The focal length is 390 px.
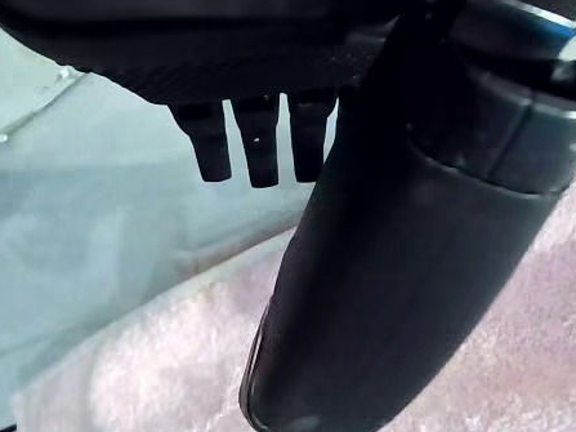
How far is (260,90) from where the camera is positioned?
75 mm

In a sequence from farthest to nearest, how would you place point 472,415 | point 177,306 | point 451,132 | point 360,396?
1. point 177,306
2. point 472,415
3. point 360,396
4. point 451,132

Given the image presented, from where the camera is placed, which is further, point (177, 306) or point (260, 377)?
point (177, 306)

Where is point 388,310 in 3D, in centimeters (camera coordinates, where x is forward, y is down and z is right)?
(6.3, 1.5, 1.6)

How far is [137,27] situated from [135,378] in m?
0.187

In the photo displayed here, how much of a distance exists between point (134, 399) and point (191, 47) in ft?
0.622

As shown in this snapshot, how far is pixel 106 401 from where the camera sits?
0.202 metres

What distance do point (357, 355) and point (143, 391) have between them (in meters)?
0.166

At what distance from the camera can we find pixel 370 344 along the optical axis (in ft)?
0.217

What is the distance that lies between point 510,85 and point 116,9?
5.2cm

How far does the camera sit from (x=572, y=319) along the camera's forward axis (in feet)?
0.441

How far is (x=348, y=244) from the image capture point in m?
0.062

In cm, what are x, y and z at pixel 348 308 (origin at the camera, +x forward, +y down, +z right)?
(6.5, 1.5, 1.0)

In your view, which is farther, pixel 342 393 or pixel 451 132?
pixel 342 393

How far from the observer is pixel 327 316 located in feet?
0.221

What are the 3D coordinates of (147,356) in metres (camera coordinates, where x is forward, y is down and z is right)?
(0.198, 0.070, -0.070)

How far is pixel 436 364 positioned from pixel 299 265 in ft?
0.104

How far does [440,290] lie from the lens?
6.0 cm

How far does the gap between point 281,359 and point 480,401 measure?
4.29 inches

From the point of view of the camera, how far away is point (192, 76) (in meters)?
0.071

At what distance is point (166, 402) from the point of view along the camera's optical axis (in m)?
0.193

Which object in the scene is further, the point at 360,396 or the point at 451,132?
the point at 360,396

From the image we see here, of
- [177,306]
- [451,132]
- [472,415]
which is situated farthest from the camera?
[177,306]
